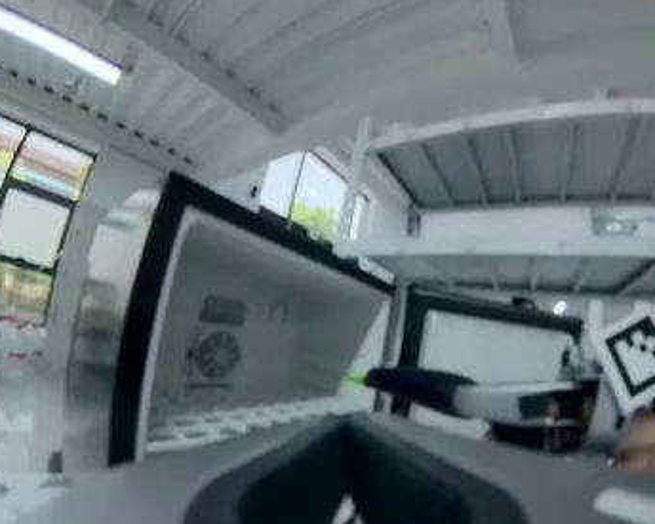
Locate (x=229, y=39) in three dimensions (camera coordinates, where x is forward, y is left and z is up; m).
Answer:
(1.708, 0.704, 1.576)

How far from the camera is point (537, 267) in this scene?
30.96 inches

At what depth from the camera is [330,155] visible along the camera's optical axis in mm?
5005

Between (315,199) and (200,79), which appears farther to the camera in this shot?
(315,199)

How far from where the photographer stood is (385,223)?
5.92 meters

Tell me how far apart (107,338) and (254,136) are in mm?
3014

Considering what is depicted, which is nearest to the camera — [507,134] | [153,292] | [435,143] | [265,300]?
[153,292]

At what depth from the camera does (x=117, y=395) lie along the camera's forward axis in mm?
170

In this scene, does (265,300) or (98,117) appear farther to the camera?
(98,117)

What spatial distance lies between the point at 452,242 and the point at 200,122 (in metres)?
2.92

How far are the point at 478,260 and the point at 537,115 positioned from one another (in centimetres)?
48.2

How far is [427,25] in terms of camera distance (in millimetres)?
1373

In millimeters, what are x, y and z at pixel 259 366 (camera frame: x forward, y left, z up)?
(520, 130, -199)

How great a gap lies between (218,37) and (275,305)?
214.6cm

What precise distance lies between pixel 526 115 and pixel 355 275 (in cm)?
78.9

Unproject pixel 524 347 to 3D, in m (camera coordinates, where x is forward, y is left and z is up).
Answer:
(0.462, -0.372, -0.161)

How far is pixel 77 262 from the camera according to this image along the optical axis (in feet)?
8.46

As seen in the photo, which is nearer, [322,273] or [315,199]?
[322,273]

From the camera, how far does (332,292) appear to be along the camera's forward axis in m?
0.52

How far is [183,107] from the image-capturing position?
2.50m

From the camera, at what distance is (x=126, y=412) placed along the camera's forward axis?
0.17 metres

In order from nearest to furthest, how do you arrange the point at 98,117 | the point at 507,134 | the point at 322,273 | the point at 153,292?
1. the point at 153,292
2. the point at 322,273
3. the point at 507,134
4. the point at 98,117

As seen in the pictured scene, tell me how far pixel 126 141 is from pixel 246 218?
151.80 inches
